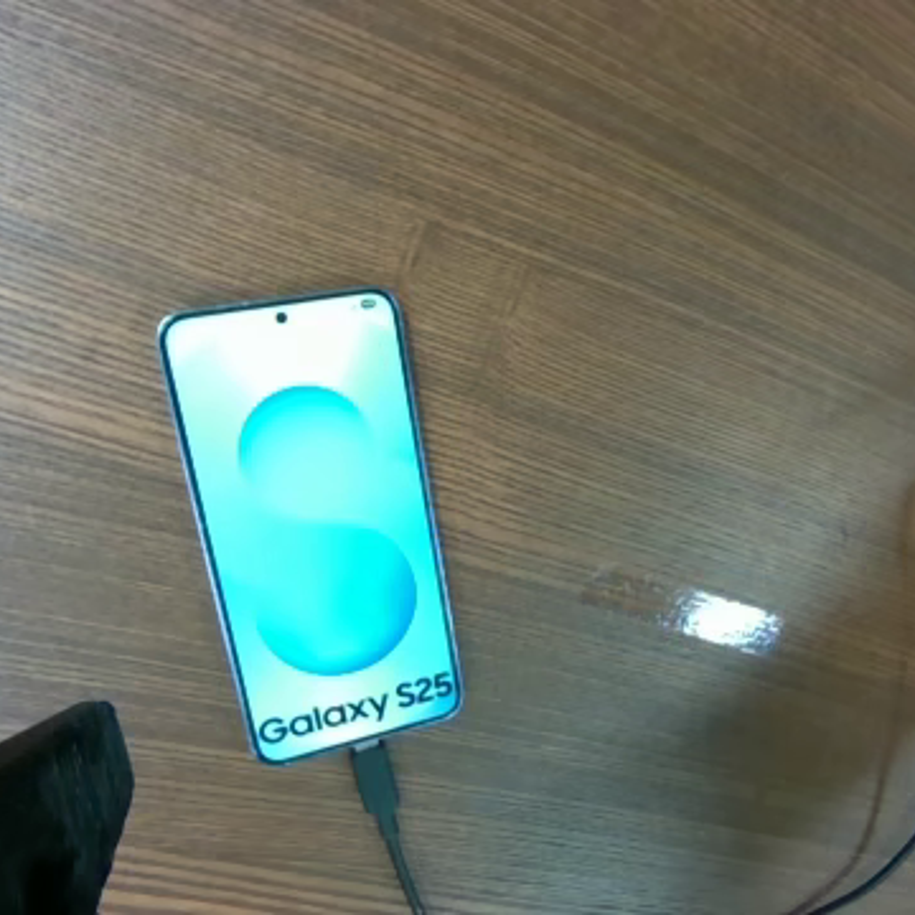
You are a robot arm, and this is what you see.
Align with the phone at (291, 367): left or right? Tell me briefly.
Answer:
Left, judging by the image.
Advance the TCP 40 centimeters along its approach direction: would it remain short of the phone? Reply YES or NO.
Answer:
NO
